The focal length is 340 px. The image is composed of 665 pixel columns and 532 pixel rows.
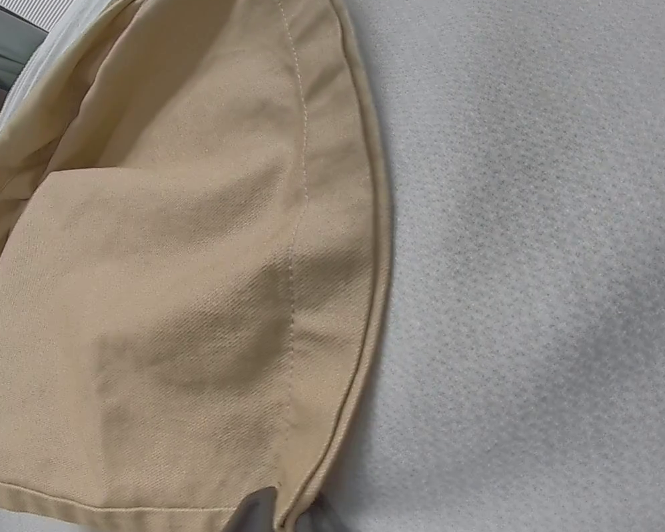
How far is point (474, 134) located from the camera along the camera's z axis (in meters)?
0.075

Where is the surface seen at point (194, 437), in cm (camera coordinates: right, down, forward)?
(-3.7, 4.6, 8.1)

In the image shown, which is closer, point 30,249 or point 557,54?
point 557,54

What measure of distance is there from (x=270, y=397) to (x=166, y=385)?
30 mm

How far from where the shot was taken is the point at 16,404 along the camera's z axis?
86 mm

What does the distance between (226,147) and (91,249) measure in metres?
0.063

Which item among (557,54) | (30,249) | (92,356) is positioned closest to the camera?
(557,54)

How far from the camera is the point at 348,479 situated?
67 millimetres

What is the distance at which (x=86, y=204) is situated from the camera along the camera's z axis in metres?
0.119

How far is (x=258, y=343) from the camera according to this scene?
0.082 metres

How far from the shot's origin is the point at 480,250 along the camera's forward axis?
0.068 metres

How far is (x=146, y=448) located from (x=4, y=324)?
0.092 meters

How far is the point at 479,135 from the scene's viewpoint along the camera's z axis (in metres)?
0.074

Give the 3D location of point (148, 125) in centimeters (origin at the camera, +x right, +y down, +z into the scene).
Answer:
(-8.6, -7.1, 14.8)

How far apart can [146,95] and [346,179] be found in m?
0.129

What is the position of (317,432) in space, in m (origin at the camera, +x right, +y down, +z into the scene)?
(-0.003, 0.036, 0.071)

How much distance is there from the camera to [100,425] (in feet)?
0.269

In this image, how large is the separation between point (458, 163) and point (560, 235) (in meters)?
0.026

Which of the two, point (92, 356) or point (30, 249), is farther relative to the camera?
point (30, 249)

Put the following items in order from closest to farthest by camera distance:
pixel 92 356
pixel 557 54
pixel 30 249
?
pixel 557 54 < pixel 92 356 < pixel 30 249

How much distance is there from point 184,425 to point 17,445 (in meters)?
0.069

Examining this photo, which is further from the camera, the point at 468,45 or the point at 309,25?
the point at 309,25

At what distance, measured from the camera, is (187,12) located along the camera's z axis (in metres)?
0.127
